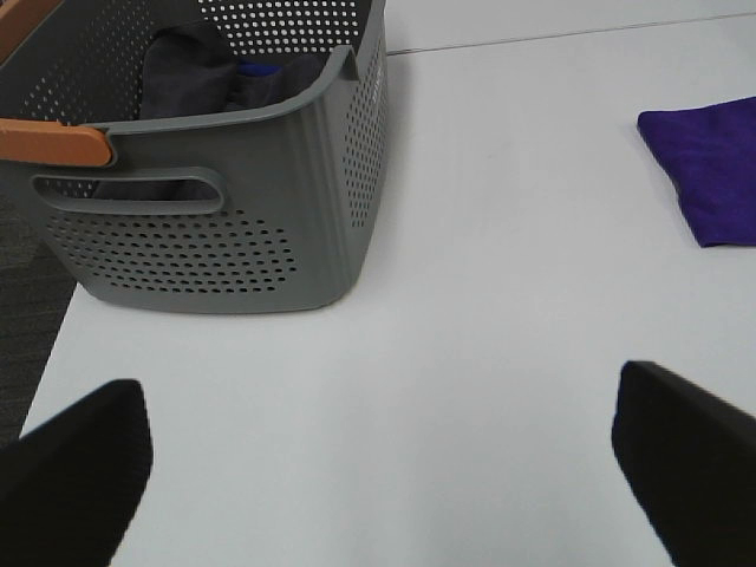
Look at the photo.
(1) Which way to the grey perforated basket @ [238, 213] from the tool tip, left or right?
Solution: left
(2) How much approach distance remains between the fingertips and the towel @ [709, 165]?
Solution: 350 millimetres
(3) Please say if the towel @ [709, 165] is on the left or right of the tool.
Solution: right
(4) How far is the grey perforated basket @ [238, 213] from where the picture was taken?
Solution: 333 millimetres
